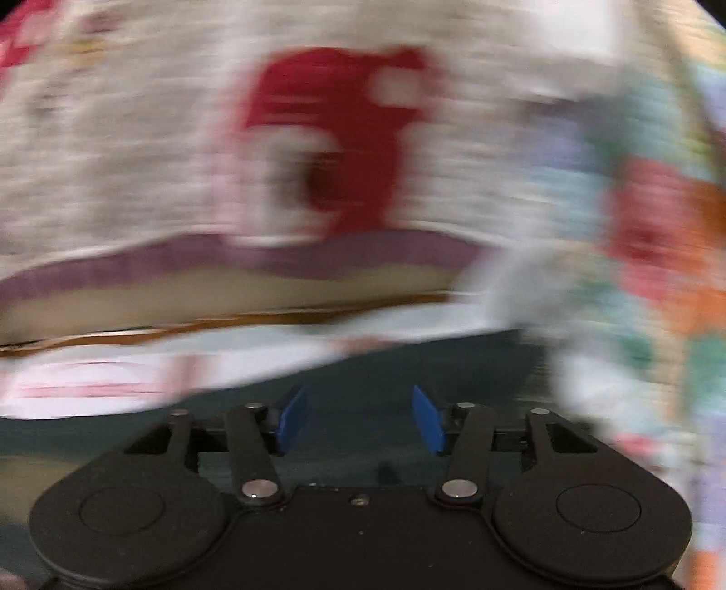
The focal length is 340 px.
Seen from the camera, which is farther off, point (577, 252) or point (465, 501)?
A: point (465, 501)
B: point (577, 252)
B: point (577, 252)
Between point (388, 82) and point (471, 197), which is nearer the lens?
A: point (388, 82)
B: point (471, 197)
A: point (388, 82)
Point (245, 285) is further than point (460, 60) by how much?
A: 91cm
B: 27cm
C: 15cm
D: 50cm
C: 15cm
Distance from point (388, 82) to point (471, 197)?
A: 7cm
B: 14cm
B: 14cm
Point (397, 460) to point (465, 501), how far?
A: 24cm
B: 12cm
A: 24cm
Distance of point (397, 460) from the lens?
A: 52cm
B: 27cm
C: 8cm
D: 14cm
B: 27cm
